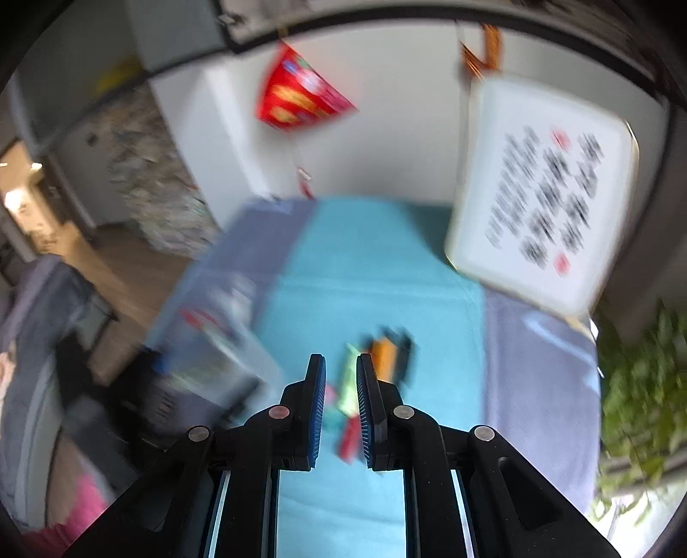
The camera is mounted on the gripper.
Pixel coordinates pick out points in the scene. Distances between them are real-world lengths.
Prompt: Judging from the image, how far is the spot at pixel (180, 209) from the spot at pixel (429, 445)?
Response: 127.6 cm

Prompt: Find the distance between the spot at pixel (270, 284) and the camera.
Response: 33.7 cm

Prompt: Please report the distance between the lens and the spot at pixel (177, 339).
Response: 30.7 cm

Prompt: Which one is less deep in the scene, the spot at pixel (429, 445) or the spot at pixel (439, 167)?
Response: the spot at pixel (429, 445)

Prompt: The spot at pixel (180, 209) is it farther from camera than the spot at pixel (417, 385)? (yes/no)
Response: yes

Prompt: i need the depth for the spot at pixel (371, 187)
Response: 62.1 cm

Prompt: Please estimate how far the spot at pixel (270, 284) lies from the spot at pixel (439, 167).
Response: 44.9 cm

